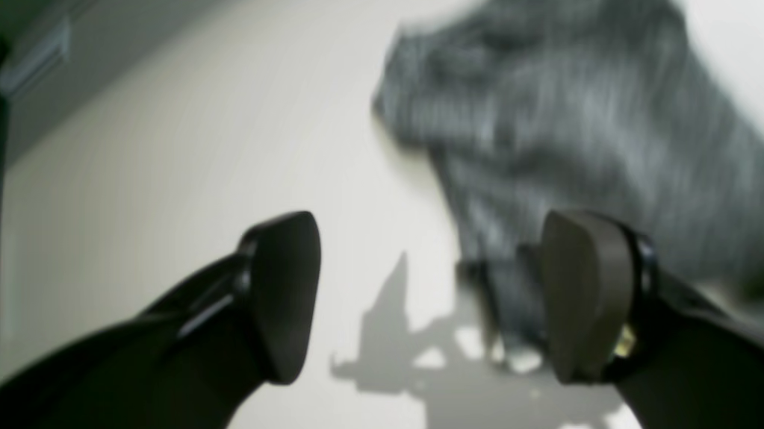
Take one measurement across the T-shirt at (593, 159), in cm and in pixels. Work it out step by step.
Actual size ≈ 16.4 cm
Endpoints: (459, 235), (721, 88)
Size in the image = √((721 − 459)² + (235 − 88)²) = 300 px
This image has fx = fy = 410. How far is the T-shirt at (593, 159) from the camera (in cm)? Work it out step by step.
Distance from the camera = focal length × actual size / size in the image = 410 × 16.4 / 300 = 22.4 cm
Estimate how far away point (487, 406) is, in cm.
23.5
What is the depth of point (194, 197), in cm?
35.3
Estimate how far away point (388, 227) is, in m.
0.280
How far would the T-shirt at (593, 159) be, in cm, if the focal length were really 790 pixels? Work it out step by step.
Distance from the camera = focal length × actual size / size in the image = 790 × 16.4 / 300 = 43.2 cm
